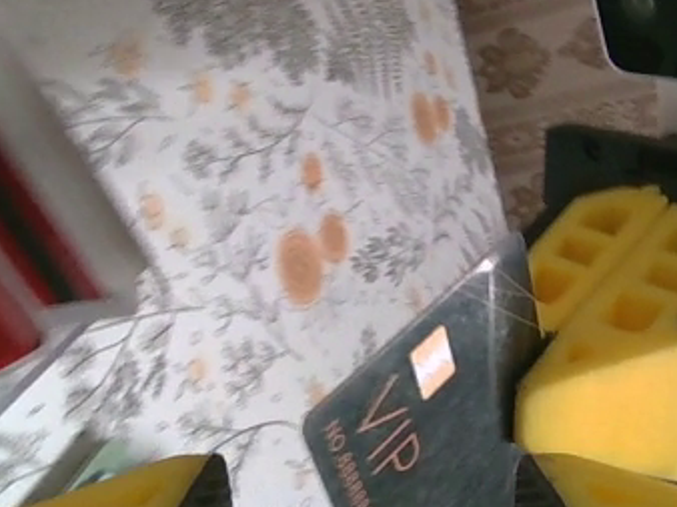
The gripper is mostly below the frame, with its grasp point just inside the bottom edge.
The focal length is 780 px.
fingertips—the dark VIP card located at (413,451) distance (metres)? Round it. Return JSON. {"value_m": 0.04}
